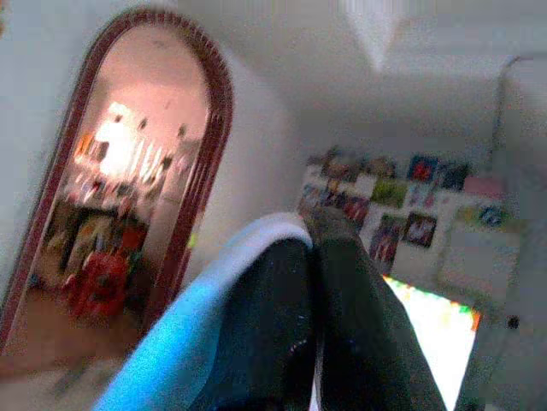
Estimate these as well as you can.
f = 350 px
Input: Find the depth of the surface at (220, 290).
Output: Somewhere near 6.6 cm.
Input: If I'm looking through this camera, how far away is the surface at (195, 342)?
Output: It's roughly 6.4 cm from the lens.
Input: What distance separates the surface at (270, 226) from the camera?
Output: 7.6 cm, roughly.
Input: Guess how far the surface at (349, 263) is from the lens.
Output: About 6.8 cm from the camera.
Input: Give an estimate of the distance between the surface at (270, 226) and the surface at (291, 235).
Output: It comes to 0.5 cm.
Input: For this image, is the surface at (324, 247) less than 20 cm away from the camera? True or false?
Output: true
